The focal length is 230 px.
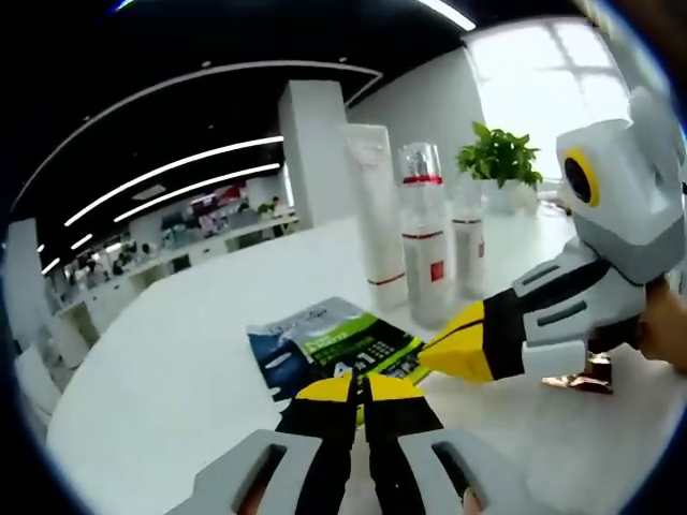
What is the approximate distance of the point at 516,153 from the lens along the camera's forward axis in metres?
0.60

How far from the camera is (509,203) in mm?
664

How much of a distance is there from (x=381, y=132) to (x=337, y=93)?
3.11 metres

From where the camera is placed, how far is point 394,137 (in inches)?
108.91

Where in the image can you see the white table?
(160, 376)

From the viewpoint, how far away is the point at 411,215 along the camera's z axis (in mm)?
172

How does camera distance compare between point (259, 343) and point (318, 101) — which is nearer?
point (259, 343)

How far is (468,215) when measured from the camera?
197 millimetres

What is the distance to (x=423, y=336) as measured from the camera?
182mm

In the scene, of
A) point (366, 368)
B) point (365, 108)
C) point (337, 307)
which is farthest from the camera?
point (365, 108)

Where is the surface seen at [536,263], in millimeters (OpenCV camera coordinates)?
(275, -12, 263)

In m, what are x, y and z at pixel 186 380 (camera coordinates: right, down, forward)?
(-0.160, 0.104, 0.153)

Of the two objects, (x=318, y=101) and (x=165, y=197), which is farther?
(x=165, y=197)

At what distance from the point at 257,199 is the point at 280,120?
2.23 meters

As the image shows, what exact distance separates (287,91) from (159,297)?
3.01m

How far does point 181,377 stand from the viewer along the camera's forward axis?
0.16m

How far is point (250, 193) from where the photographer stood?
173.76 inches

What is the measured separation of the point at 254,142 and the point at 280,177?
1062 mm
